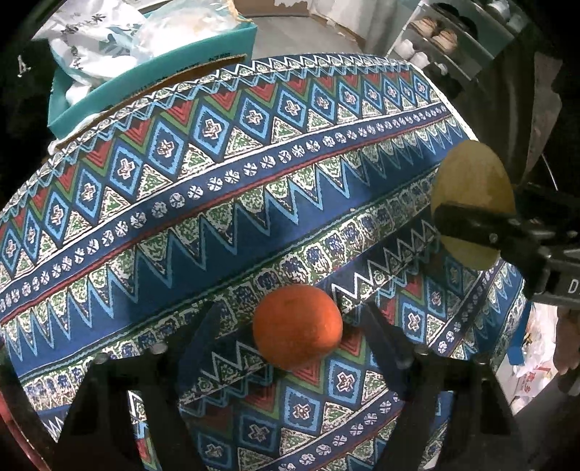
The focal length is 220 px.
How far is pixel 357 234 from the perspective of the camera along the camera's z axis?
16.1cm

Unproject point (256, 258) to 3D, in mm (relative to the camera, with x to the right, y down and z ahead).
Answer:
(-20, 9, 141)

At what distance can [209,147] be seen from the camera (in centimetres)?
14.2

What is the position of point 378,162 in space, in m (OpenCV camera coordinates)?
(0.082, -0.075, 0.182)

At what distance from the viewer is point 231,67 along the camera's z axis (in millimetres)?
145

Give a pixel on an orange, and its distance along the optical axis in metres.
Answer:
[297, 325], 0.098 metres

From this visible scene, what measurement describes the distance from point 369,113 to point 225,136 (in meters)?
0.149

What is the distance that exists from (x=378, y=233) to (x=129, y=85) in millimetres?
349

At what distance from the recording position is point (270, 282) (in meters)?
0.140

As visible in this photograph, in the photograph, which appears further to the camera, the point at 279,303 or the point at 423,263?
the point at 423,263

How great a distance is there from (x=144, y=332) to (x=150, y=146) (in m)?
0.126

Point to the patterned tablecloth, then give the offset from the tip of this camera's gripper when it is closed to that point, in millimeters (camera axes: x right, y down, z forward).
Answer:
(218,203), offset (-47, -62, 11)

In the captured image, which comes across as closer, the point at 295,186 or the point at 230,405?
the point at 230,405

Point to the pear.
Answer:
(471,188)

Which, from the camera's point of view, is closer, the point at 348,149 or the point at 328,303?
the point at 328,303

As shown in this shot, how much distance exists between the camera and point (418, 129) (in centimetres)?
20.3

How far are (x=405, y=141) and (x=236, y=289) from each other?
218 millimetres

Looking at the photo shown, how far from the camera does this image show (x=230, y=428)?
105 mm

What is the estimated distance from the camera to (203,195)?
0.139 metres

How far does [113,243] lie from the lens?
0.379 ft
